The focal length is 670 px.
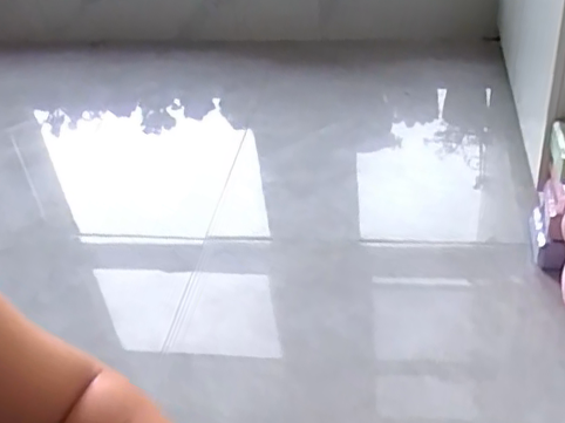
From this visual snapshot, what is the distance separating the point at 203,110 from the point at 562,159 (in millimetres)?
1230

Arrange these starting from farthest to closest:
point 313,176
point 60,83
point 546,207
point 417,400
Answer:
1. point 60,83
2. point 313,176
3. point 546,207
4. point 417,400

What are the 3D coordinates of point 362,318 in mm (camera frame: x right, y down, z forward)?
(136, 179, 1135)

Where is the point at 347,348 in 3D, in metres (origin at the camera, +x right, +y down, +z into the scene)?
(0.106, 0.220, 1.090)

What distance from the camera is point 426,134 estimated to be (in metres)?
2.126

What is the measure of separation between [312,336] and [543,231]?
0.459 metres

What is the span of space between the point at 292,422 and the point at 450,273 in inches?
14.85

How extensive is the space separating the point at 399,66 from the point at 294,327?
89.3cm

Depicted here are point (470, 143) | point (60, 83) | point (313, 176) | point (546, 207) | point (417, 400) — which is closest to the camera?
point (417, 400)

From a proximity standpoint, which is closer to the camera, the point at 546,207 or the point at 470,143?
the point at 546,207

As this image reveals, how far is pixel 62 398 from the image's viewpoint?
348 mm

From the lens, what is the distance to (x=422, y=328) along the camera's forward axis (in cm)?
110.8

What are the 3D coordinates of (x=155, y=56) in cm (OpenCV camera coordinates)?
(-31.9, -39.1, 172.6)

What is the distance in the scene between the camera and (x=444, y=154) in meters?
2.187

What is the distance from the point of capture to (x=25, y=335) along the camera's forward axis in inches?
13.26

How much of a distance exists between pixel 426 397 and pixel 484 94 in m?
1.139

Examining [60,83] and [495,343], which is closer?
[495,343]

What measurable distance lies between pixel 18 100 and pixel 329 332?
120.2 centimetres

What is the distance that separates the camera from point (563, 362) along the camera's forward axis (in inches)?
39.94

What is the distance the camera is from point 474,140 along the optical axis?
2.080 m

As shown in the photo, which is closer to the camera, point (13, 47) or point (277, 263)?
point (277, 263)

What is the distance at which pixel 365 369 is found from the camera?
106.2 cm

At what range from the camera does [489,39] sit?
177.4 cm
